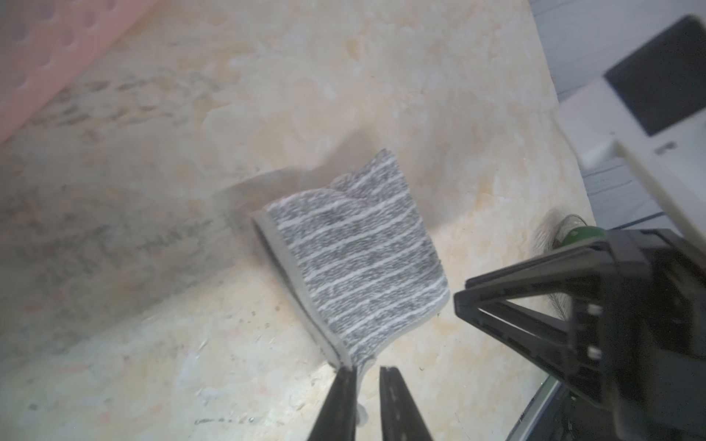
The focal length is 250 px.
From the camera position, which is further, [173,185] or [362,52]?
[362,52]

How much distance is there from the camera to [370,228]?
0.566 feet

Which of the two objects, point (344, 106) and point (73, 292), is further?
point (344, 106)

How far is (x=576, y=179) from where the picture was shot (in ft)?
1.329

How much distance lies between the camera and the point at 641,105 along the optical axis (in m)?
0.083

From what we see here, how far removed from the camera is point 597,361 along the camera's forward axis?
10.4 centimetres

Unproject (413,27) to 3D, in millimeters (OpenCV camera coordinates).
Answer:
(61, -195, 261)

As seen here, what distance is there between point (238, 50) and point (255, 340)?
0.192 meters

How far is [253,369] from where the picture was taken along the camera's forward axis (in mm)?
166

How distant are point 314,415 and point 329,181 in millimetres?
166

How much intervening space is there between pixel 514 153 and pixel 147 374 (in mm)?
417

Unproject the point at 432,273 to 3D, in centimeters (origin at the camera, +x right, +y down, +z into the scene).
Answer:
(5.8, 3.5, 19.0)

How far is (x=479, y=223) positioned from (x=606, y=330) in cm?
20.0

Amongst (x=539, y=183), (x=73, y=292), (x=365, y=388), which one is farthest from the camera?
(x=539, y=183)

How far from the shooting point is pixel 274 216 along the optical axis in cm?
14.2

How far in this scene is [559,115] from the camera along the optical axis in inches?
3.80

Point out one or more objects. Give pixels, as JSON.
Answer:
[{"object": "white arm housing", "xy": [665, 147]}]

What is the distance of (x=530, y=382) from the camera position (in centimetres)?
30.8
